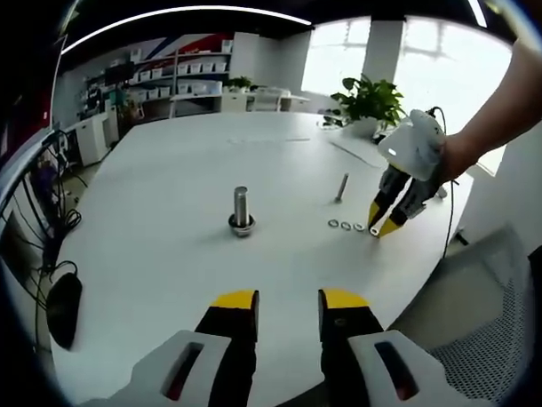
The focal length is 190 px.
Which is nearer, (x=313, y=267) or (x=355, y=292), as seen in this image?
(x=355, y=292)

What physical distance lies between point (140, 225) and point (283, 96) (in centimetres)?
298.6

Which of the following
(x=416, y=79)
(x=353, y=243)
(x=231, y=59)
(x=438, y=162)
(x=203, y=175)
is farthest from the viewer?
(x=231, y=59)

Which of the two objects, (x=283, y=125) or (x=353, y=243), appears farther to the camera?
(x=283, y=125)

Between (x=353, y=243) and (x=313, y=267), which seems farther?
(x=353, y=243)

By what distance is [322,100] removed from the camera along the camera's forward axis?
3.45 metres

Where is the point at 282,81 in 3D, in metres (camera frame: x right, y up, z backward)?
(0.230, 3.187, -4.163)

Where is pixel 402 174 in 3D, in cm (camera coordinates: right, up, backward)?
(18.9, 4.3, -22.3)

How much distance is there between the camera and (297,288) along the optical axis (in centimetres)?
19.9

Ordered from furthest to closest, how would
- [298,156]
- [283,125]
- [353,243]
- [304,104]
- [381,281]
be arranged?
[304,104]
[283,125]
[298,156]
[353,243]
[381,281]

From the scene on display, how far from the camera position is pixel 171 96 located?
3.79 m

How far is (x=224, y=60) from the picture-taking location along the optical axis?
12.290ft

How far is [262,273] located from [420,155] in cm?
22.4

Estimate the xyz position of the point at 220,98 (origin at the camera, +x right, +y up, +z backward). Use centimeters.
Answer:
(-80.3, 162.5, -252.1)

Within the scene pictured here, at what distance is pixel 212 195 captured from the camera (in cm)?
33.3

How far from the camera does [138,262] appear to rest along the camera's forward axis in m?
0.20

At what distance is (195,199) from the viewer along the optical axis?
12.47 inches

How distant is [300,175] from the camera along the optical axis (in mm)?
425

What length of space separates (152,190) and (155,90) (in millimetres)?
5115

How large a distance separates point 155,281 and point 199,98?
5.09 m

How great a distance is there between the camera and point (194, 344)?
5.5cm

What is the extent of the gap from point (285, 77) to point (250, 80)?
1.81m

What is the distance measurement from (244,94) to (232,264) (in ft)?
9.49
